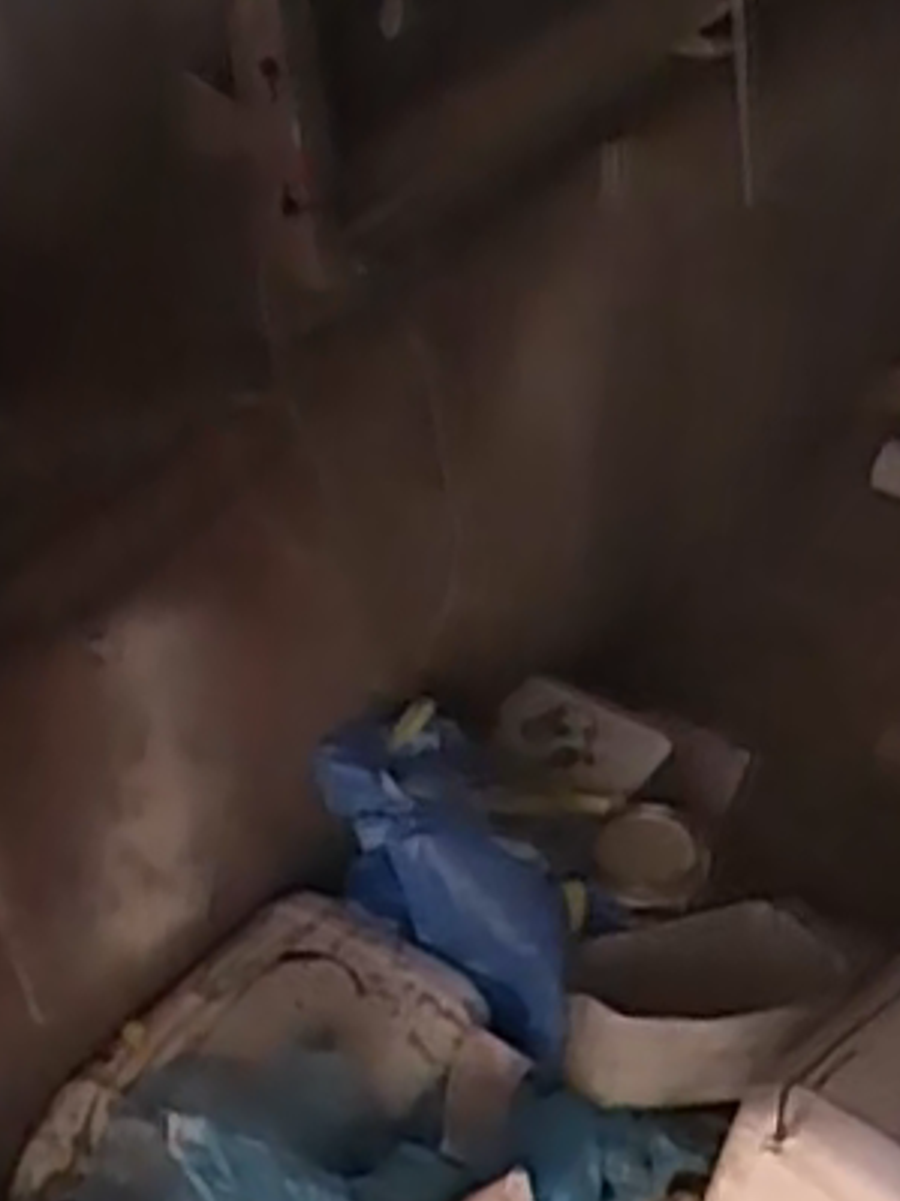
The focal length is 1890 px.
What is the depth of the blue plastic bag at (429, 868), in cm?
147.8
